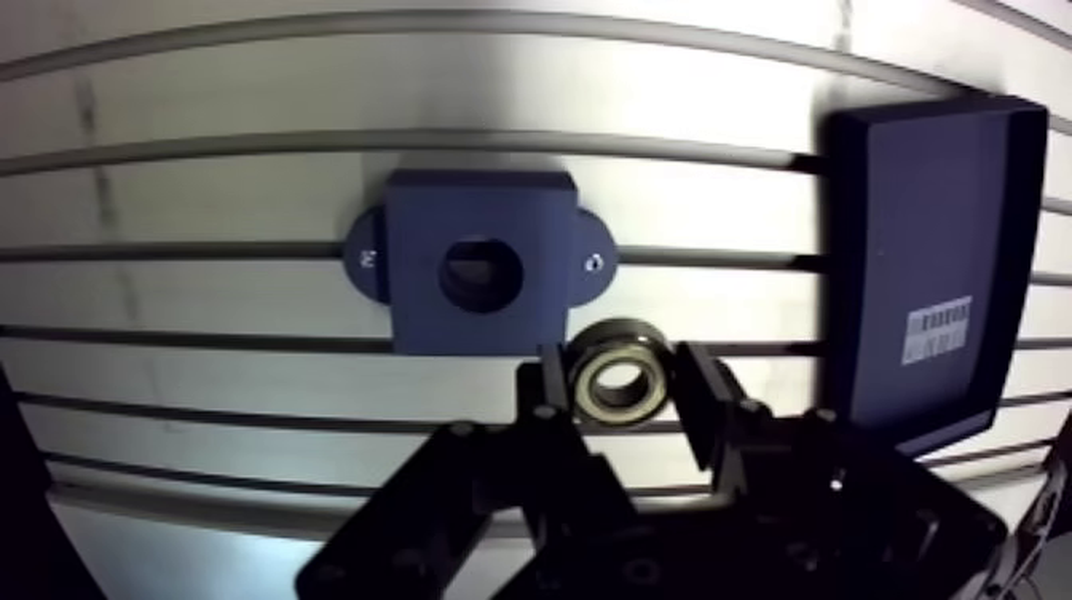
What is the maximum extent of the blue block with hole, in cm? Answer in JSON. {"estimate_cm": 11.6}
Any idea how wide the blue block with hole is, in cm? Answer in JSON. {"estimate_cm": 7.8}
